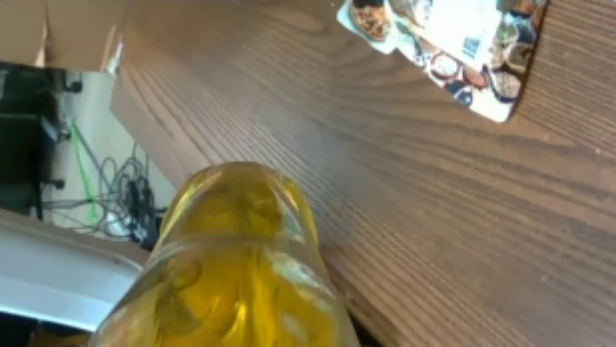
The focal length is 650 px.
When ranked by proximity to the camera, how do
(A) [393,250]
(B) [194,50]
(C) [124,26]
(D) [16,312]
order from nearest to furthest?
(D) [16,312] < (A) [393,250] < (B) [194,50] < (C) [124,26]

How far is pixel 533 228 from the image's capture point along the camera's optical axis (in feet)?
1.35

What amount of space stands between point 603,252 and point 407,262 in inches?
5.78

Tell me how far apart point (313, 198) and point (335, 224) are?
3.6 cm

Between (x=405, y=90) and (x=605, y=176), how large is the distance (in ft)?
0.53

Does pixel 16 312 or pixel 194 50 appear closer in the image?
pixel 16 312

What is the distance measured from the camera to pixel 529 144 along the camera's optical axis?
41.3cm

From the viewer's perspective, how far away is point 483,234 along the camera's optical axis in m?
0.44

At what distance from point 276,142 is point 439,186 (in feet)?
0.67

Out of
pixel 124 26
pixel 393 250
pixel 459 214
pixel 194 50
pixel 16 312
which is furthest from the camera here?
pixel 124 26

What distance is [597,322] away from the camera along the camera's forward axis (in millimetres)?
380

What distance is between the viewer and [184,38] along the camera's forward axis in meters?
0.79

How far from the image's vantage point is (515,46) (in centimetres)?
40.3

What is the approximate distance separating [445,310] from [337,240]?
12.0 cm

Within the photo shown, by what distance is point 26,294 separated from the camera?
1.335 ft

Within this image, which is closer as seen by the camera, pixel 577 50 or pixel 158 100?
pixel 577 50

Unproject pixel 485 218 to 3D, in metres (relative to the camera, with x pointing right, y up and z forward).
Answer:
(0.114, -0.029, 0.438)

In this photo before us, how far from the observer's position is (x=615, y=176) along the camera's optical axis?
37.2 cm

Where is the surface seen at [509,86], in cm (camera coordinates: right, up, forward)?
(12.3, 5.4, 41.1)

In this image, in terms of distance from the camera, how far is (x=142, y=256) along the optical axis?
46.1cm

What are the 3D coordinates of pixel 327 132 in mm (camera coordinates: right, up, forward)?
(16, 36, 565)

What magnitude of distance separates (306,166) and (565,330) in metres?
0.26

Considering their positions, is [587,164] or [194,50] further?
[194,50]
